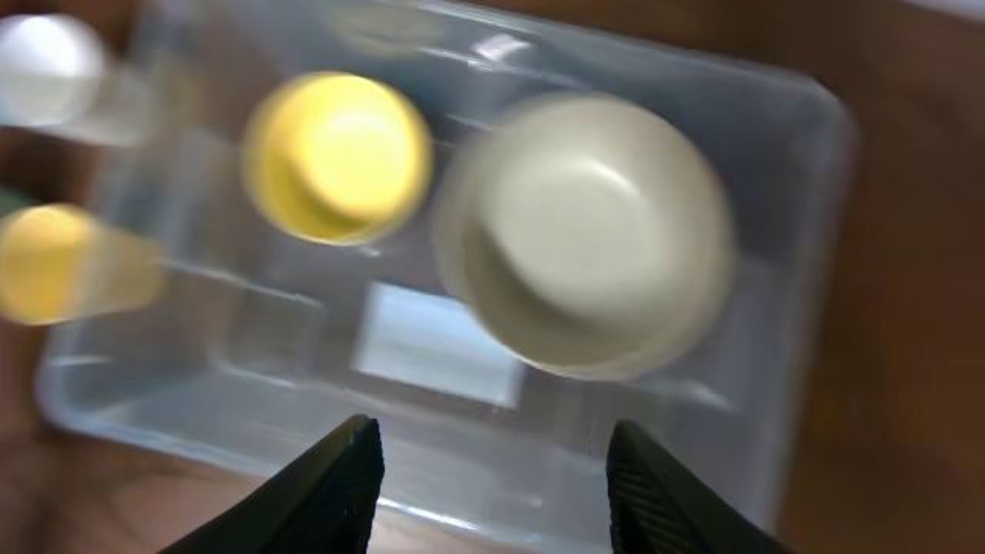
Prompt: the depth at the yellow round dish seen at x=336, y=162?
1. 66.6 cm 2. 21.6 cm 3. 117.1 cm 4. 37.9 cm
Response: 4

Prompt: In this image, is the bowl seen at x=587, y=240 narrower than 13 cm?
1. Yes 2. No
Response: 2

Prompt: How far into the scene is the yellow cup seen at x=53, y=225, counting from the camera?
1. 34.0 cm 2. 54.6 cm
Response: 1

